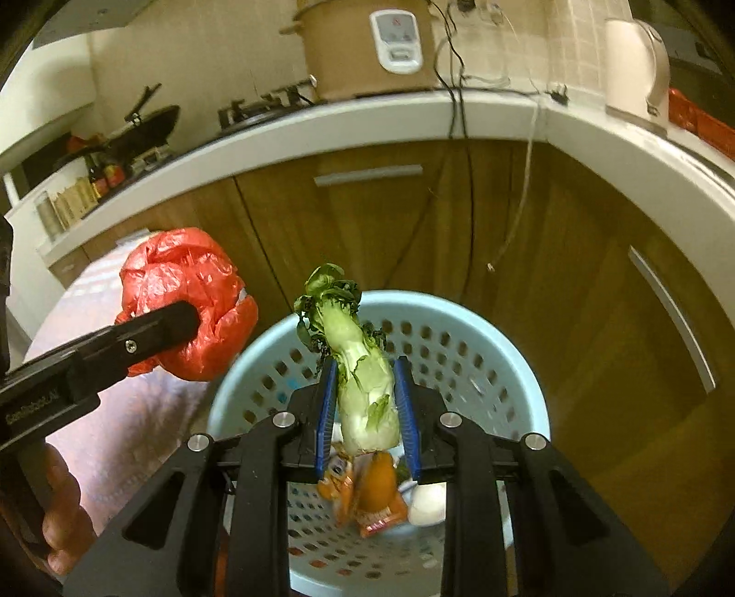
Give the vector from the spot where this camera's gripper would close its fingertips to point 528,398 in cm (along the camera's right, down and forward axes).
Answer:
(11.7, 3.6, 4.5)

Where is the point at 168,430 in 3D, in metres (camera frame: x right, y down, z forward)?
(-0.181, 0.119, 0.190)

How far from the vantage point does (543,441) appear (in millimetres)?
63

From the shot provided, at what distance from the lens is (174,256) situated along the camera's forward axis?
122 millimetres

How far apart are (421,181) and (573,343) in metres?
0.296

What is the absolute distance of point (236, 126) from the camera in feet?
1.620

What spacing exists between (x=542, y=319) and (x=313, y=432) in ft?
1.452

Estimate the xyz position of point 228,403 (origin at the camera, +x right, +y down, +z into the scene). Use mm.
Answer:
(-122, 92, 216)

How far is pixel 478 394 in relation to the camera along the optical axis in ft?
0.839

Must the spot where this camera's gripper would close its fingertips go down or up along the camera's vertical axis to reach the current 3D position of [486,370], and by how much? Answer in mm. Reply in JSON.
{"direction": "down", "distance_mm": 28}

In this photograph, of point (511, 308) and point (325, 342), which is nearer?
point (325, 342)

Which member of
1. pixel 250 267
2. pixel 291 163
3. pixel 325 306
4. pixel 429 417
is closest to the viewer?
pixel 429 417

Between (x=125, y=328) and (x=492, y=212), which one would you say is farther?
(x=492, y=212)

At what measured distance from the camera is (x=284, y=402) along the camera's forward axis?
0.934 ft

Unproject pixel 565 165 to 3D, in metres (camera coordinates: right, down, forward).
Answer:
(0.245, -0.165, 0.257)

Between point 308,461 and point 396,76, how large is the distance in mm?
513

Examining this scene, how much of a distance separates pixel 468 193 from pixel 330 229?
0.686 ft

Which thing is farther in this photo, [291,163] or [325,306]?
[291,163]

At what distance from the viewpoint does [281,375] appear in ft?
0.910

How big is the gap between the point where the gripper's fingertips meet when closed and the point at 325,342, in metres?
0.027

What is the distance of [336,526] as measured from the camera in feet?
0.846

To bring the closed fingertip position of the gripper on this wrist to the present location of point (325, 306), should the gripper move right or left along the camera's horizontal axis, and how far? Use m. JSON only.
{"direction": "left", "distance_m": 0.021}

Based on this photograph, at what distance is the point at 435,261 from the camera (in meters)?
0.441

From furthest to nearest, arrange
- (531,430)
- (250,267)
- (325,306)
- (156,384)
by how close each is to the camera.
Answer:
(250,267), (156,384), (531,430), (325,306)

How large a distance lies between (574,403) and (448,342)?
0.216m

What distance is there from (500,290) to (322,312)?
0.422m

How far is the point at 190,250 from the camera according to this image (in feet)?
0.414
